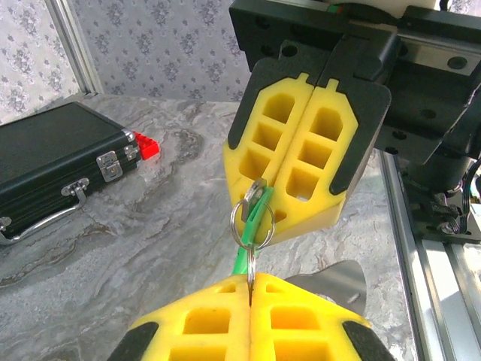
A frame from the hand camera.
Q: Tell the distance of the fingers tips to the smooth red block. Measure in centimetres.
A: Approx. 42.8 centimeters
Q: Checking alignment with the black hard case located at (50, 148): does the arm go left or right?
A: Left
Q: How much further along its pointing direction must the tool tip go to reach the level of the black hard case (centimetres)?
A: Approx. 30.1 centimeters
